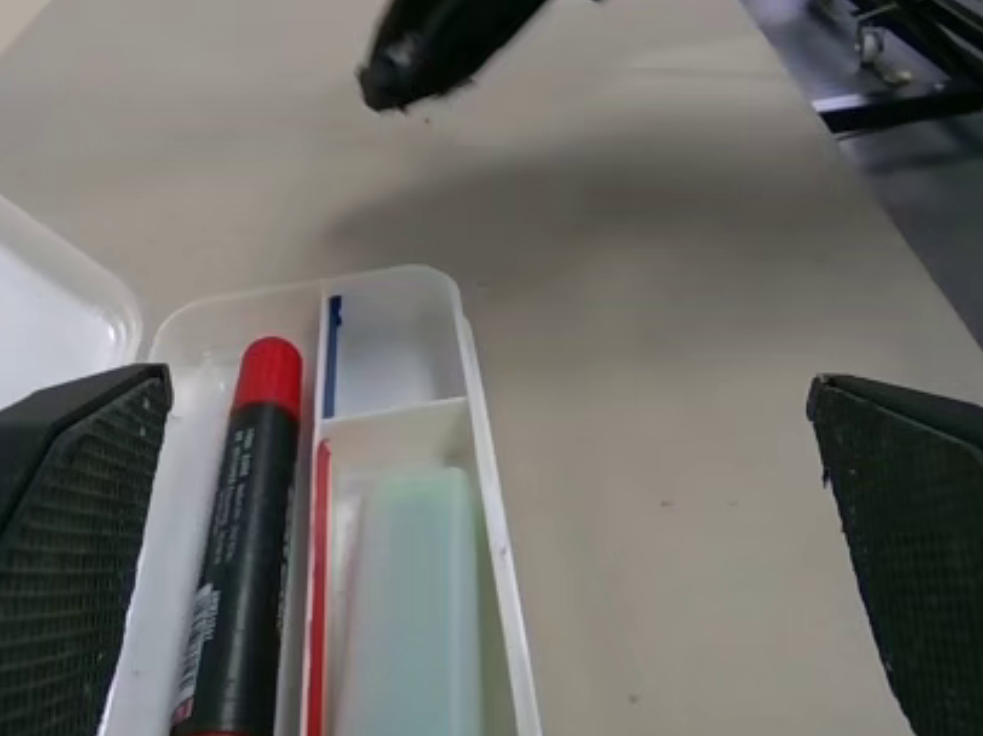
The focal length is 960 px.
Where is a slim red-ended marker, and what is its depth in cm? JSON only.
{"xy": [226, 691], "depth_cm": 15.9}
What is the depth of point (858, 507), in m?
0.094
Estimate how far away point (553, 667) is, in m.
0.171
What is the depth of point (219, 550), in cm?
18.7
